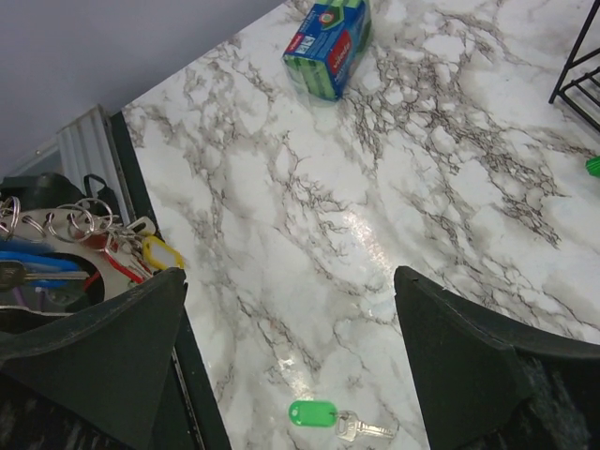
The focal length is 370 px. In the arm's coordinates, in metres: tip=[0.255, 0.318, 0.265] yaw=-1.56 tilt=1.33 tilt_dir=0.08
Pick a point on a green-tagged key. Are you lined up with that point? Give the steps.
Green-tagged key: pixel (307, 412)
Going straight down, the gripper lands at: (365, 352)
Offset right in the image ~ -0.061 m
Offset up in the image ~ -0.054 m
Image right, in the arm's axes = (cos(yaw), sin(yaw)) = (cos(-1.56), sin(-1.56)) = (0.011, -1.000)
Image up, in the arm's axes = (-sin(yaw), cos(yaw)) = (1.000, 0.011)
Move = offset right * image right + offset up * image up = -0.061 * (0.011, -1.000) + (-0.054) * (1.000, 0.011) = (-0.055, 0.060) m
Target = tip + move = (0.255, 0.318) + (-0.055, 0.060) = (0.200, 0.378) m
Length of the move = sqrt((-0.055)**2 + 0.060**2) = 0.081 m
Lined up (within 0.02 m)? 0.081 >= 0.02, so no
